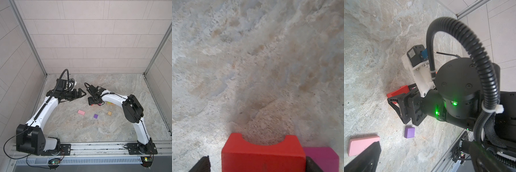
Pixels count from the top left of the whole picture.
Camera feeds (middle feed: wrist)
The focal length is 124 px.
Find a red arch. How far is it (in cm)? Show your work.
Pixel: (262, 167)
Edges: (221, 160), (305, 165)
Apparent size = √((305 − 221)² + (165 − 160)²) = 84 px
True size ≈ 5.9 cm
Depth = focal length × true size ÷ apparent size = 124 × 5.9 ÷ 84 = 8.7 cm
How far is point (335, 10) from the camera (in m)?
0.098
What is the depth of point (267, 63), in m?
0.108
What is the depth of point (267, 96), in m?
0.112
